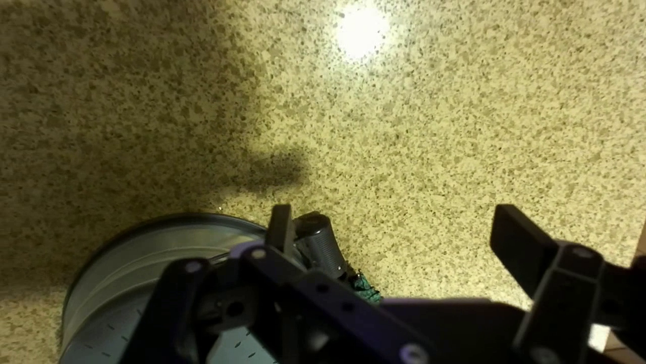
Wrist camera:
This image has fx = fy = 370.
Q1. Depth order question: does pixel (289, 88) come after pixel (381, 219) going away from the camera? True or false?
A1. false

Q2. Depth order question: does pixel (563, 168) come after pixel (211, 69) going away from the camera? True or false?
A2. true

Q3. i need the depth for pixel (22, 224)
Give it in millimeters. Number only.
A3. 329

